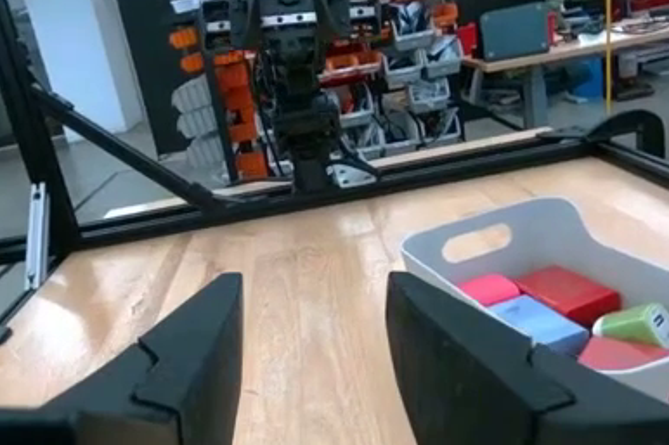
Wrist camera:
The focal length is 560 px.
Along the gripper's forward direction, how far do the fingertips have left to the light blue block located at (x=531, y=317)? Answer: 8.8 in
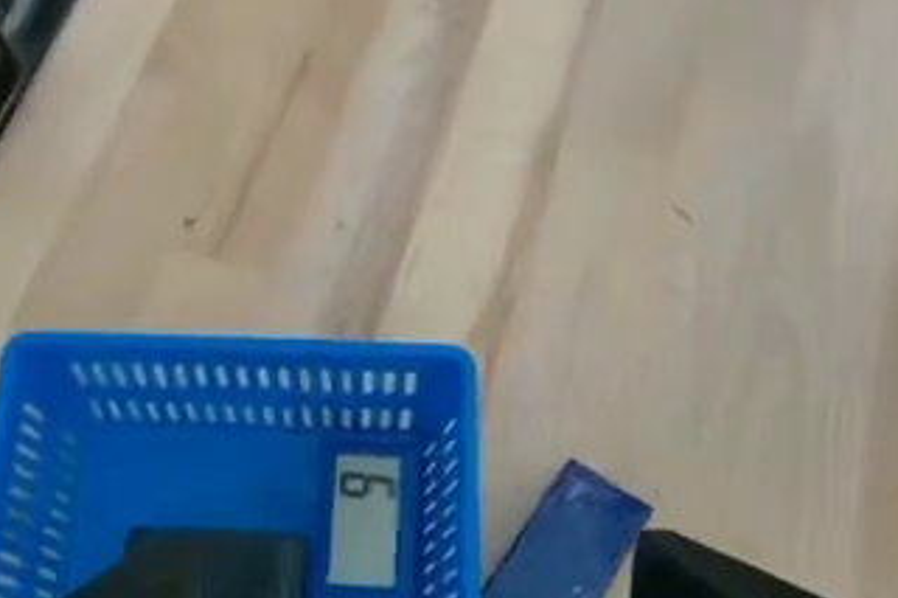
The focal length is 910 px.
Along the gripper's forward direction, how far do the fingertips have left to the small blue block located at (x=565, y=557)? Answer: 6.9 in
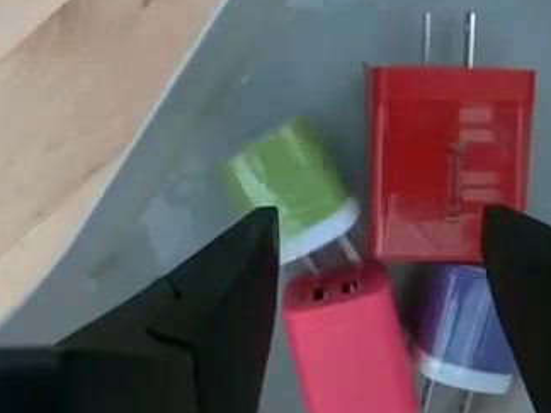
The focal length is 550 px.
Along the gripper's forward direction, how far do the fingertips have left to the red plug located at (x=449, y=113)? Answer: 1.9 in
